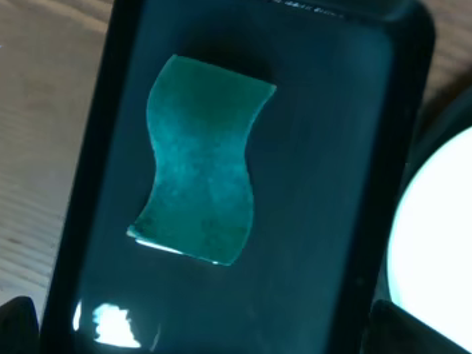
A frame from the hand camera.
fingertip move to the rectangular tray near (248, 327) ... 1.2in right, 5.9in down, 5.6in forward
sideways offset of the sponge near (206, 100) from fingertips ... 0.1in right
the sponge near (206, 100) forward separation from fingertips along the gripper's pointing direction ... 7.1in
